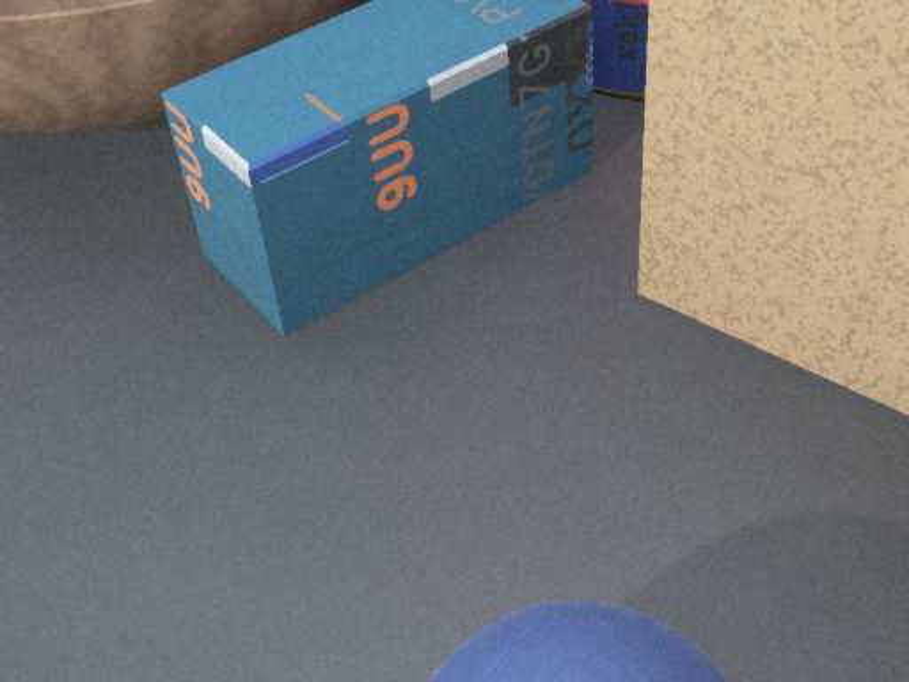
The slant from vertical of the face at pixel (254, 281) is 0 deg.
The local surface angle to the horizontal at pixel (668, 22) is 90 deg.
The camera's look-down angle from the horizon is 44 deg.
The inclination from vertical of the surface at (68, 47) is 3 deg.
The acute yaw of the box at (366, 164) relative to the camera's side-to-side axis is 37 deg.
